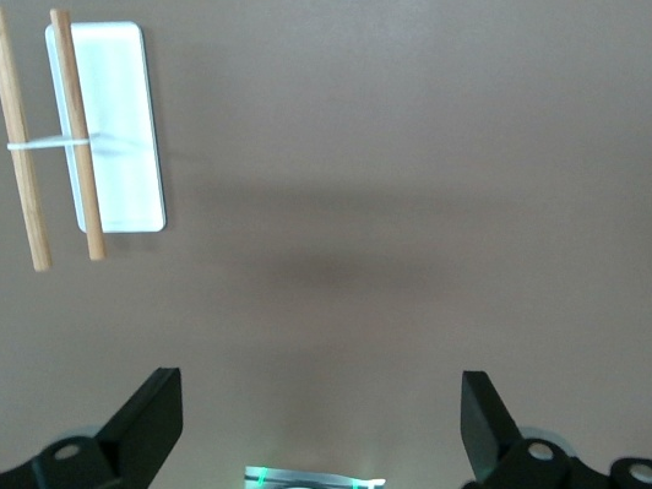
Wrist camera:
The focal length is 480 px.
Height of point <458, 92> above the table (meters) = 0.000
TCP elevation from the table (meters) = 0.403
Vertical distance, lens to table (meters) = 0.547
